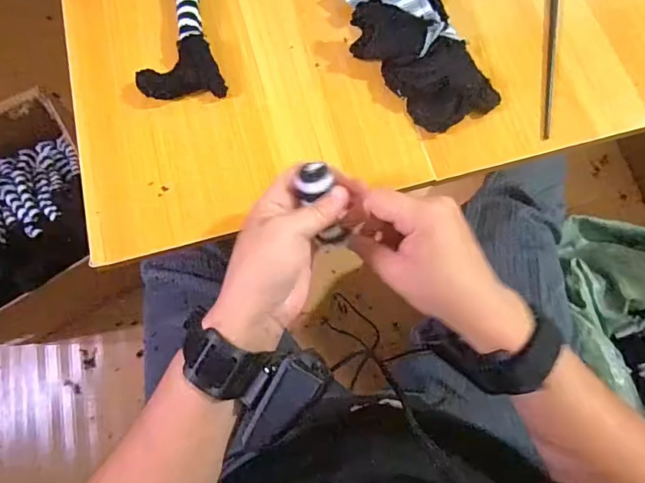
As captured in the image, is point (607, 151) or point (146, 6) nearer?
point (146, 6)

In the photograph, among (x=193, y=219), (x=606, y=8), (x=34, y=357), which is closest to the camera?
(x=193, y=219)

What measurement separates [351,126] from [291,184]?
121 millimetres

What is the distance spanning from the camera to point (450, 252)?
31.5cm

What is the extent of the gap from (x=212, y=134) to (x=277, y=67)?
0.292 ft

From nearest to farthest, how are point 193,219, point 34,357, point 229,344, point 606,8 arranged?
point 229,344
point 193,219
point 606,8
point 34,357

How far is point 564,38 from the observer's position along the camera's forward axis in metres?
0.430

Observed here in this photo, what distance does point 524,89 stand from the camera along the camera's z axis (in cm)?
42.1

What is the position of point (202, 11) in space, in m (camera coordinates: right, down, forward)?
(-0.117, -0.224, 0.443)

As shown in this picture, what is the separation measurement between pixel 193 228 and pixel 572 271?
22.46 inches

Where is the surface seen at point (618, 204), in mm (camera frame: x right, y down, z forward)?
(564, -72, 896)

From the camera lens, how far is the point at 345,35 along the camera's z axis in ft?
1.436

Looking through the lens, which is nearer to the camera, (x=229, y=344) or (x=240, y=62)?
(x=229, y=344)

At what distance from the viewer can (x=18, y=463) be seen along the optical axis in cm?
82.3

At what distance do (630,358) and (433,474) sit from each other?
551 millimetres

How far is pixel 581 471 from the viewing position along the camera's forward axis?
12.70 inches

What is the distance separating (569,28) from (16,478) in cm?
103.7

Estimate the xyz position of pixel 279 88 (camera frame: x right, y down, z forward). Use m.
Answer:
(-0.039, -0.142, 0.425)

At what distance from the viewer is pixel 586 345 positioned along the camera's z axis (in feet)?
2.090

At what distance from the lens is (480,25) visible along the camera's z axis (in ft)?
1.439

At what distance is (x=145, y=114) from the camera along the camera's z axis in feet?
1.362

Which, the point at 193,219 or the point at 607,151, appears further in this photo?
the point at 607,151

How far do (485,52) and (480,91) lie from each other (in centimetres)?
5.2
